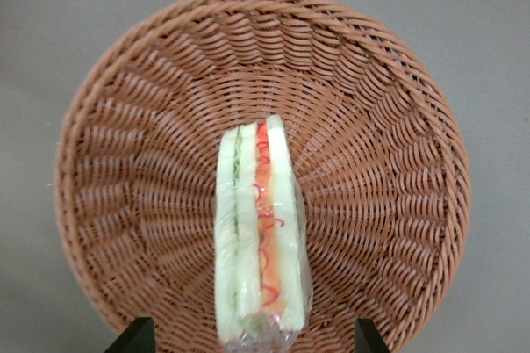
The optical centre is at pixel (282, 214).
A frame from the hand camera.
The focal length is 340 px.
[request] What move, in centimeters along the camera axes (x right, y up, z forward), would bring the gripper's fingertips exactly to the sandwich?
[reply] (0.0, 3.8, 2.5)
